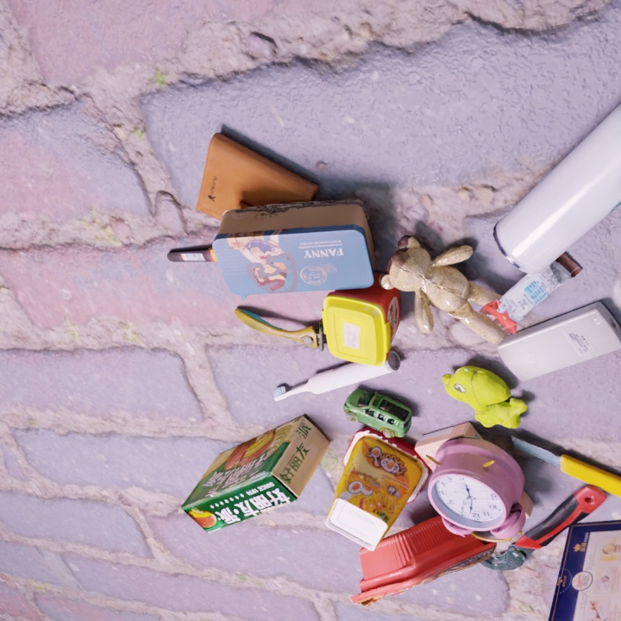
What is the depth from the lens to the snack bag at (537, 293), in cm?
81.5
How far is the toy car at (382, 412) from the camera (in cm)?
102.5
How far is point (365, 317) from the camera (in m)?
0.867
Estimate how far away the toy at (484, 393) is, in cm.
94.2
